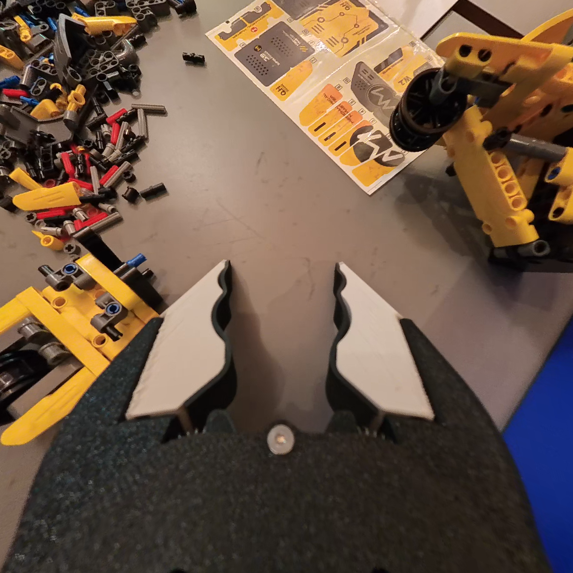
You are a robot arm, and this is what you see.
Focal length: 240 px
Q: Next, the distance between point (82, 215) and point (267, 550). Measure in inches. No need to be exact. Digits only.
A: 8
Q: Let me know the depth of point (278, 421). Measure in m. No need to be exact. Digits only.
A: 0.13
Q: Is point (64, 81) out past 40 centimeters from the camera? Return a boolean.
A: False
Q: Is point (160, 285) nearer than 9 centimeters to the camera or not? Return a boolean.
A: False
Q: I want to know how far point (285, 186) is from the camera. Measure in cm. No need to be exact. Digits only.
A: 17
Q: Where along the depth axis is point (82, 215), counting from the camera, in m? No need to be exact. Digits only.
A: 0.15
